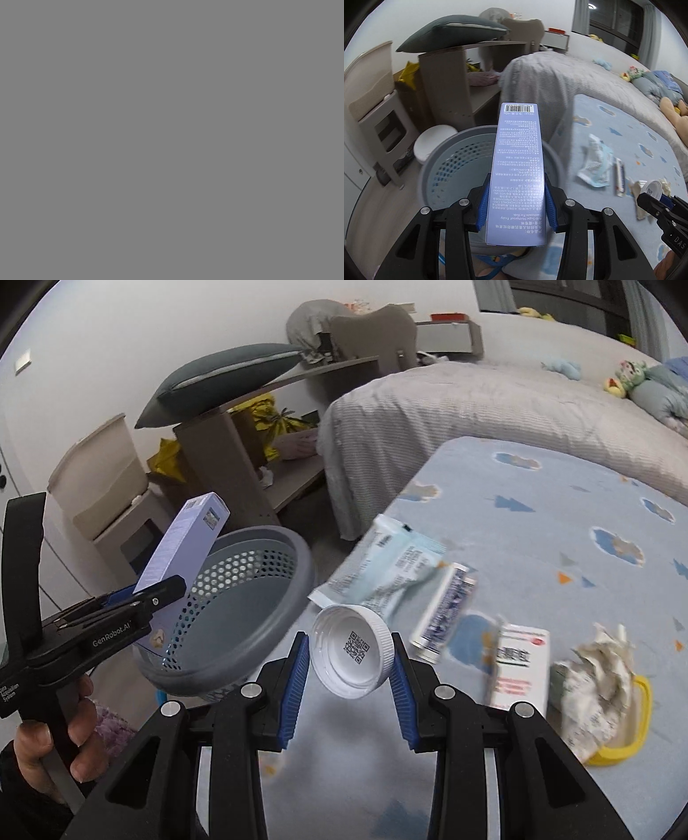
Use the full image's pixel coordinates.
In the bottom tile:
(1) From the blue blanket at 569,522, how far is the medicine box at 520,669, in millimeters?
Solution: 229 mm
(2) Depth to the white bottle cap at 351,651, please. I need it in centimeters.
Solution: 12 cm
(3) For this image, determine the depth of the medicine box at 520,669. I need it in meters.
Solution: 0.13 m
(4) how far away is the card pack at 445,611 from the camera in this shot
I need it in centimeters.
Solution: 20 cm
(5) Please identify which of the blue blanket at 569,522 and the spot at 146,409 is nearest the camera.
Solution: the blue blanket at 569,522
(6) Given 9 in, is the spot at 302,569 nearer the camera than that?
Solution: no
